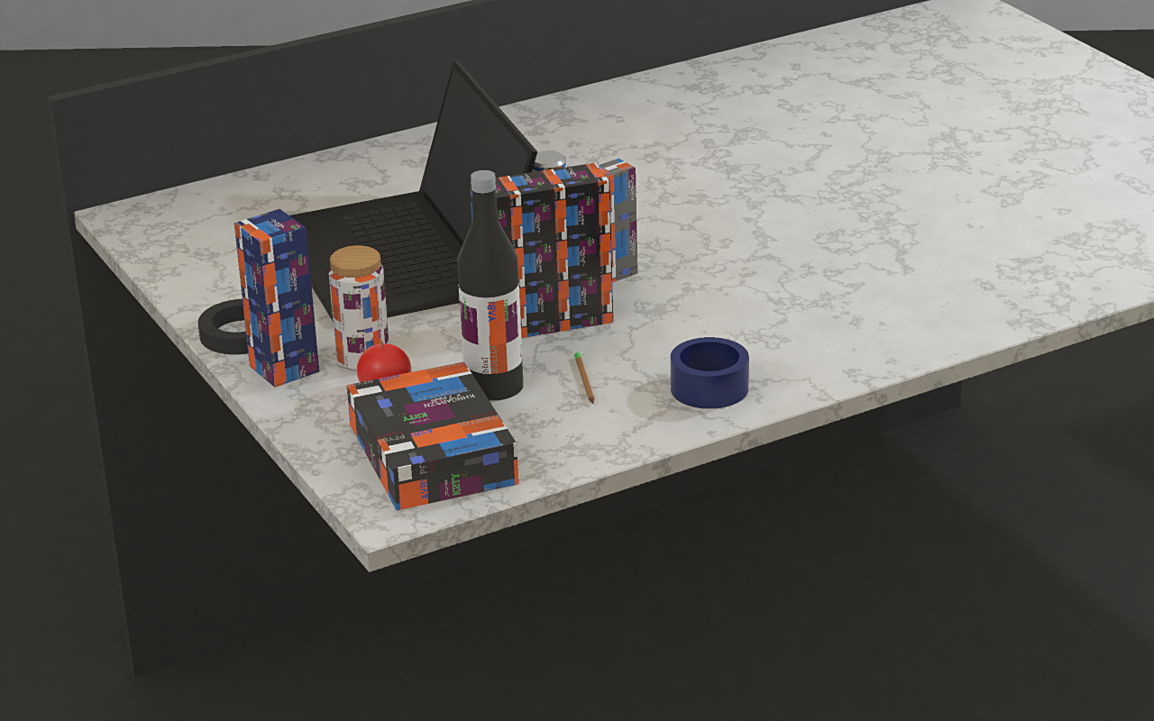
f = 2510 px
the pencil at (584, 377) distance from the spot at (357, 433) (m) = 0.31
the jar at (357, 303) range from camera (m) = 3.23
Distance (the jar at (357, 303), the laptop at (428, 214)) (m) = 0.45
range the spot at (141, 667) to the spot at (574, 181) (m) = 1.35
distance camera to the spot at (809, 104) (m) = 3.98
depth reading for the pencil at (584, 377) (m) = 3.24
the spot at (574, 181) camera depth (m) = 3.27
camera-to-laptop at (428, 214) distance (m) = 3.65
